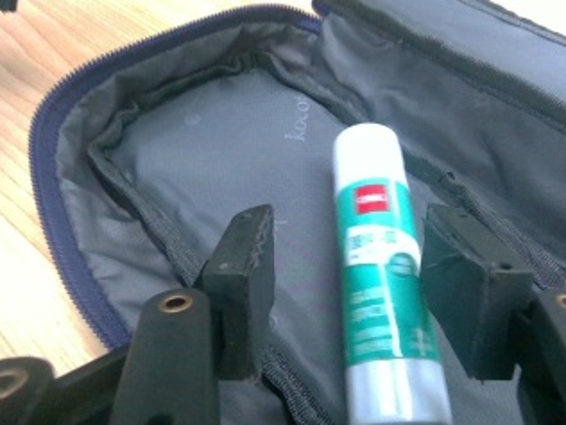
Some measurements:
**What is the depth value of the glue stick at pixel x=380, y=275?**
0.090 meters

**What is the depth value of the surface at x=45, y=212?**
0.116 meters

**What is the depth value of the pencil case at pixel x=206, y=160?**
0.161 meters

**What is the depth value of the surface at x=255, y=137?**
0.167 meters

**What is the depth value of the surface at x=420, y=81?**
0.156 meters

